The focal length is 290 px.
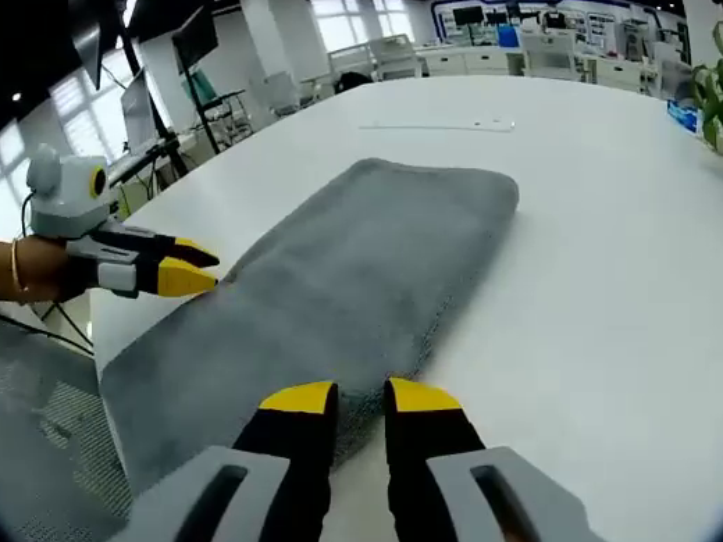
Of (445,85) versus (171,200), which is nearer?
(171,200)

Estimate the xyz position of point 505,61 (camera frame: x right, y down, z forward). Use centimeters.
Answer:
(124.9, -174.1, 180.8)

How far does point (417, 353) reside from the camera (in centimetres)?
14.5

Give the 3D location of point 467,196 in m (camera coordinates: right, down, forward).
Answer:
(0.082, -0.056, 0.210)

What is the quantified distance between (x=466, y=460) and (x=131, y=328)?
1.080 feet

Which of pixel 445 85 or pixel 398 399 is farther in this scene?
pixel 445 85

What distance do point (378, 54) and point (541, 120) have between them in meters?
2.759

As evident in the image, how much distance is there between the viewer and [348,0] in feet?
13.540

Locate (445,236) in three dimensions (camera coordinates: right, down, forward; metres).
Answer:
(0.055, -0.022, 0.187)

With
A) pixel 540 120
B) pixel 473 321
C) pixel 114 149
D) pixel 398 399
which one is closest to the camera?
pixel 398 399

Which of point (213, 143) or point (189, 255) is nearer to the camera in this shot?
point (189, 255)

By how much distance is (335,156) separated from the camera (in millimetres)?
425

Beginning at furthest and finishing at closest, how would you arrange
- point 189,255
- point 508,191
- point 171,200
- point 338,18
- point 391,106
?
point 338,18, point 391,106, point 171,200, point 189,255, point 508,191

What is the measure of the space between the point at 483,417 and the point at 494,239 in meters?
0.120

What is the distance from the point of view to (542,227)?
20.3 centimetres

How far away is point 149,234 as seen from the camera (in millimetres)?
222

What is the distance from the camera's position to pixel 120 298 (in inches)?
11.61

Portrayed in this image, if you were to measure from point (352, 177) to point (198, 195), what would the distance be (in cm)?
37.3

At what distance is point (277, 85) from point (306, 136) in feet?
10.721

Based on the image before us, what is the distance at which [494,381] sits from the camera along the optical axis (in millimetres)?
135

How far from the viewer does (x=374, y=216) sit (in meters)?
0.238

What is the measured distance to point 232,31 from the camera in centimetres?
349.7

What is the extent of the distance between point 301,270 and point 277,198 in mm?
195
